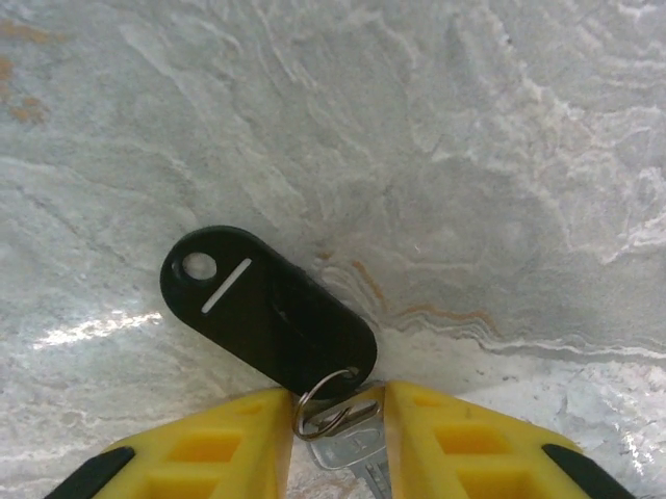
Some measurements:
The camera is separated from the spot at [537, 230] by 8.6 cm.
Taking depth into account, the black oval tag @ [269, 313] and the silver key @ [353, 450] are 4.5 cm apart.
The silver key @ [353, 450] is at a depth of 10.0 cm.
